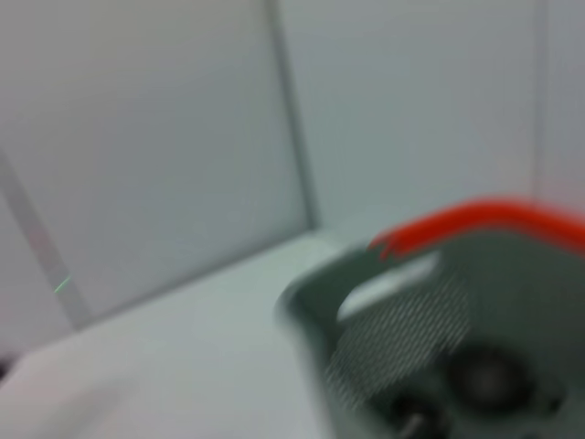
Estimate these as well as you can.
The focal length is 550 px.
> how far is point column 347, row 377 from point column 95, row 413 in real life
The actual distance between point column 95, row 413 and point column 347, row 377 is close to 29.4 centimetres.
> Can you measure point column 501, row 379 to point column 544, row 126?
The segment joining point column 501, row 379 and point column 544, row 126 has a length of 22.5 centimetres.
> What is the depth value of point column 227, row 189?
From the look of it, point column 227, row 189 is 80.0 centimetres from the camera.
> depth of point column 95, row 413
The z-distance from the camera to point column 95, row 413 is 61.2 centimetres.
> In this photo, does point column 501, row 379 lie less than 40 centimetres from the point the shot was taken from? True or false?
False
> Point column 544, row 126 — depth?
The camera depth at point column 544, row 126 is 46.6 centimetres.
